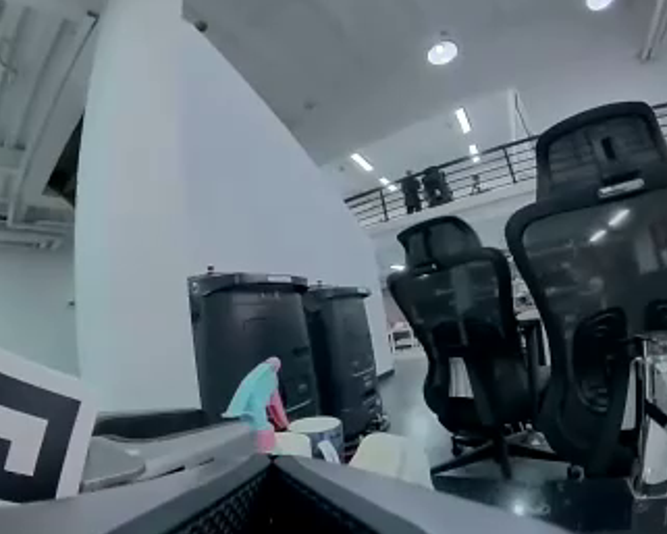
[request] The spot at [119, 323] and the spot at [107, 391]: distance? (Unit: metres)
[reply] Around 0.159 meters.
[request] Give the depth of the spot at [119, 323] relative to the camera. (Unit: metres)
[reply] The camera is 0.591 meters from the spot at [119, 323].
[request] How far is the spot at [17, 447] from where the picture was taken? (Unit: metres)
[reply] Looks like 0.052 meters.
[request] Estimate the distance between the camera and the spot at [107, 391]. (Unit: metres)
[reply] Its depth is about 0.544 meters.
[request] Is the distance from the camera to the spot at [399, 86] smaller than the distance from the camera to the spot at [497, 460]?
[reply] No.
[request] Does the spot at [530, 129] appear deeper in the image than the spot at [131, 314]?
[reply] Yes.
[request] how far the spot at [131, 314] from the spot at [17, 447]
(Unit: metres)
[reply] Estimated: 0.682 meters.
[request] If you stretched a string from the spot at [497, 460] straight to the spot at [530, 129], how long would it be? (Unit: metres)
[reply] ~5.901 meters
